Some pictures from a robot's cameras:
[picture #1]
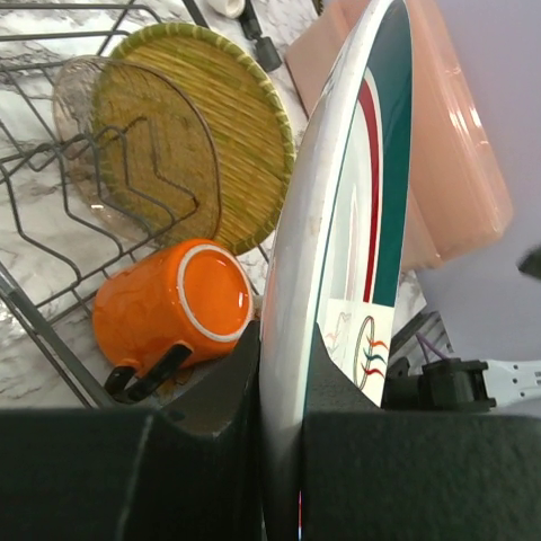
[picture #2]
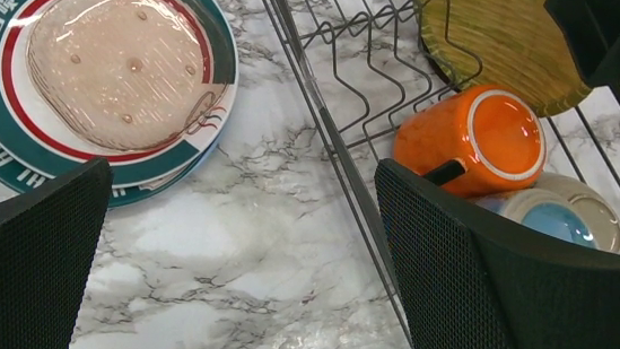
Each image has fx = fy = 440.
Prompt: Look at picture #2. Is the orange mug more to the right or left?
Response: right

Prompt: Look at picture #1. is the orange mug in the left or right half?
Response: left

